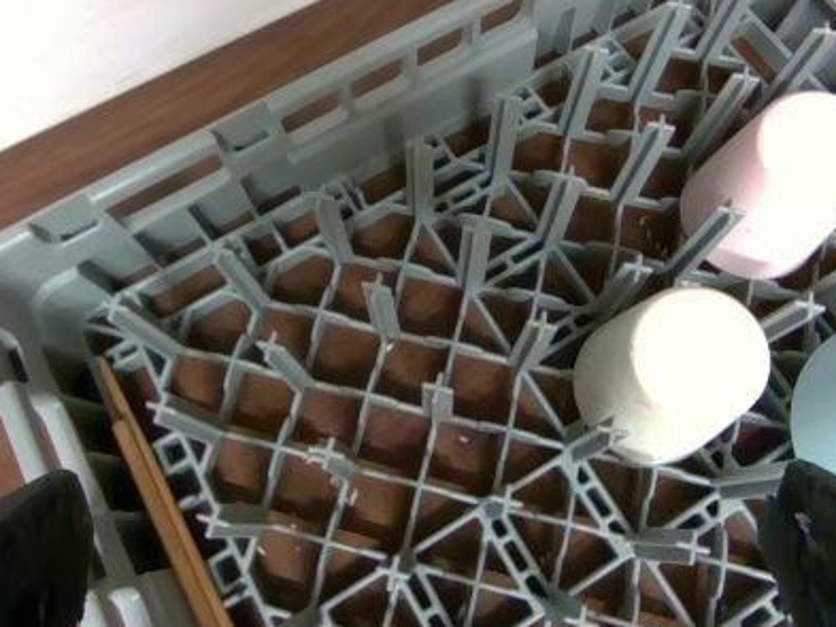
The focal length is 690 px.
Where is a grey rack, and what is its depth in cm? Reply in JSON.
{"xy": [335, 277], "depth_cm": 39.6}
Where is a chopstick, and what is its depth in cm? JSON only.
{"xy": [175, 534], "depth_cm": 33.9}
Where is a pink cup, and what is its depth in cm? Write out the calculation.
Location: (794, 171)
Edge pixels: (736, 135), (831, 230)
Size in the image = √((831 - 736)² + (230 - 135)²) = 134 px
Physical size ≈ 6.3 cm
Depth = focal length · physical size / size in the image = 690 · 6.3 / 134 = 32.4 cm
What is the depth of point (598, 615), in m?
0.330
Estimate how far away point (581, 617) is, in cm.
31.5
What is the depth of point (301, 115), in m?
0.381
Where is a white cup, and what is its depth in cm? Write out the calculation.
Location: (671, 366)
Edge pixels: (600, 422), (751, 315)
Size in the image = √((751 - 600)² + (422 - 315)²) = 185 px
Physical size ≈ 8.0 cm
Depth = focal length · physical size / size in the image = 690 · 8.0 / 185 = 29.8 cm
